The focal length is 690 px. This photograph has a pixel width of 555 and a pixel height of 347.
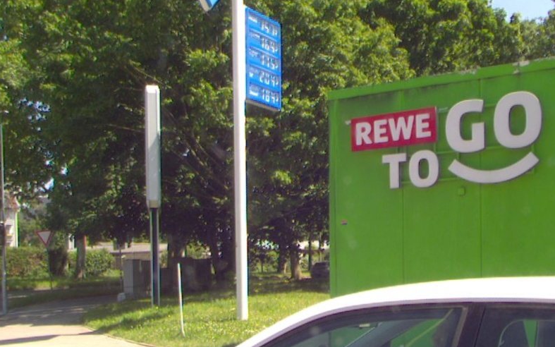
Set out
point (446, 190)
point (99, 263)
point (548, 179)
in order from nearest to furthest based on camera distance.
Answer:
point (548, 179), point (446, 190), point (99, 263)

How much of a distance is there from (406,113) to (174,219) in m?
19.0

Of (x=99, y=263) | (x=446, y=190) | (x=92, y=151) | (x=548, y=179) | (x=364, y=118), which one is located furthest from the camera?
(x=99, y=263)

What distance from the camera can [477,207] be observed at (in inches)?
358

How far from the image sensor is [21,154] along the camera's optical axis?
144 ft

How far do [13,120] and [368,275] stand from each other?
4079cm

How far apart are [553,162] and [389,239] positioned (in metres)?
2.38

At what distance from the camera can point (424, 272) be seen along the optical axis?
9411 millimetres

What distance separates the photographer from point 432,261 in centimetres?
936

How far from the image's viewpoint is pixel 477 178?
9.02 meters

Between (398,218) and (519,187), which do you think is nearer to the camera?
(519,187)

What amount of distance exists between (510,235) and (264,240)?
19.3 m

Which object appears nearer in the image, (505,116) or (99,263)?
(505,116)

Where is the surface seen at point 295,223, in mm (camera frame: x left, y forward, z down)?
(-815, 30744, 2142)

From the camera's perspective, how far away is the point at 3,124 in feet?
168

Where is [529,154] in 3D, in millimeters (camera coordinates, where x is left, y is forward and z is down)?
(-3188, 8774, -218)

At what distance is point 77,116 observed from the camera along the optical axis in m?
21.3

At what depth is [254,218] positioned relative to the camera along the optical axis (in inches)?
696

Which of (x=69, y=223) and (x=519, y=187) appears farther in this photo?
(x=69, y=223)

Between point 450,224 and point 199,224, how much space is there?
61.2ft

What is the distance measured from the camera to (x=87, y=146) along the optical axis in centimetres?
2196

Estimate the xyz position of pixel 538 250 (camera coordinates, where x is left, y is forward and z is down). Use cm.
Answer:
(-329, 859, 93)

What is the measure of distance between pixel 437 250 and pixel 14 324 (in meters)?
12.6
